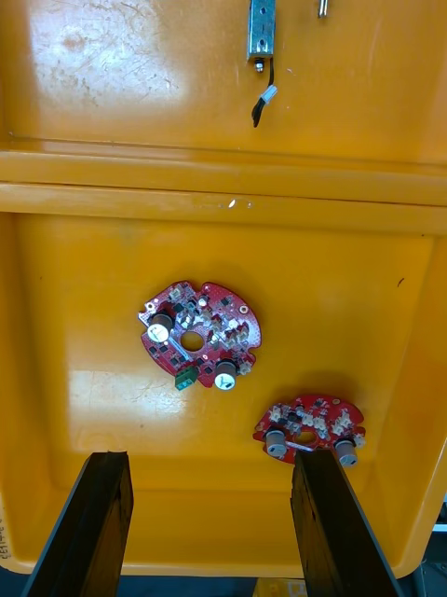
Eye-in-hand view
the spot at pixel (40, 503) distance from viewpoint:
32 cm
the spot at pixel (230, 376) distance from viewpoint:
27 cm
the spot at pixel (381, 124) distance from viewpoint:
24 cm
the spot at pixel (17, 483) distance from viewpoint:
28 cm
